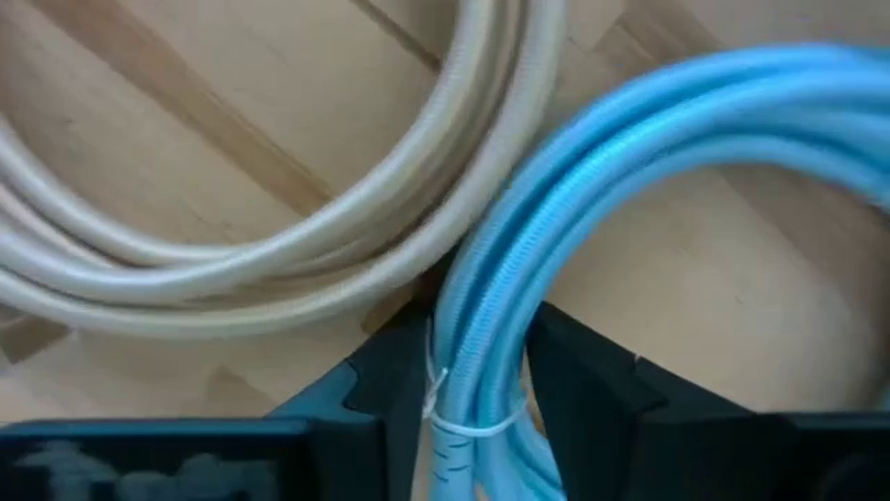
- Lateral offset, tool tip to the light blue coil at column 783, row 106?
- right 53 millimeters
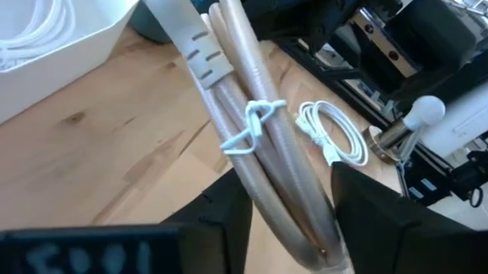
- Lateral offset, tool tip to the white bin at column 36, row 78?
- left 172 millimeters
